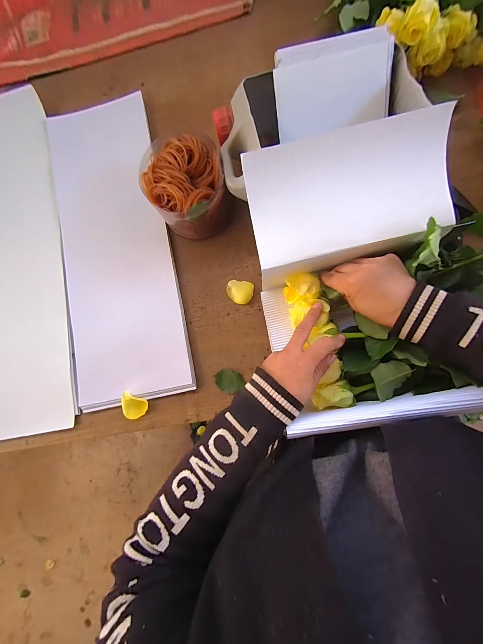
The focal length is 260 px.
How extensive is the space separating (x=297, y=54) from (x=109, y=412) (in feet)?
2.109

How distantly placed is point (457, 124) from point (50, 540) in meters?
2.209

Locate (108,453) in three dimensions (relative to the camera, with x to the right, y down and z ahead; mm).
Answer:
(-669, 661, 1332)

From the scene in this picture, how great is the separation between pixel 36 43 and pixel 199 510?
0.942 meters

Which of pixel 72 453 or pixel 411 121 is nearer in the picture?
pixel 411 121

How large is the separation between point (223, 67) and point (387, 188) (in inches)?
19.47

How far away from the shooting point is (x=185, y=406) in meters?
0.464

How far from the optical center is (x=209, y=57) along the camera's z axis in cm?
54.4

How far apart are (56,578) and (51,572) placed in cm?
3.7

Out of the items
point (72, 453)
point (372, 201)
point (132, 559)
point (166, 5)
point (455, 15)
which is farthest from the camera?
point (72, 453)

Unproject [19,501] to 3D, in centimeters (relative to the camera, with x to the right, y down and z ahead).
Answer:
(-119.2, 96.1, 142.0)

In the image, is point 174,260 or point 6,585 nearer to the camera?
point 174,260

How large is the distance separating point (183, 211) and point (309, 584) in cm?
43.9

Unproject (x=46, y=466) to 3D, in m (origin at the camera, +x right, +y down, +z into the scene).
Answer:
(-1.045, 0.772, 1.418)

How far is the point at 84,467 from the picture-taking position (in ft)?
4.409

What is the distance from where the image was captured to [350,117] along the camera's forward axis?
39.8 centimetres

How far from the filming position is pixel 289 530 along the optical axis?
190 millimetres

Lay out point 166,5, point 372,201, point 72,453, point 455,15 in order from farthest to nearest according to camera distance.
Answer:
point 72,453, point 166,5, point 455,15, point 372,201

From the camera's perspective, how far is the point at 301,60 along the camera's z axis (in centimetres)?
37.4

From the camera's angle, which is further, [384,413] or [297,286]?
[297,286]

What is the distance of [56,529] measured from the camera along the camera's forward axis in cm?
137.3

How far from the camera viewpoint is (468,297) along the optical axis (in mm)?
254

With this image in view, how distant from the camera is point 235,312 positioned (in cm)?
47.0
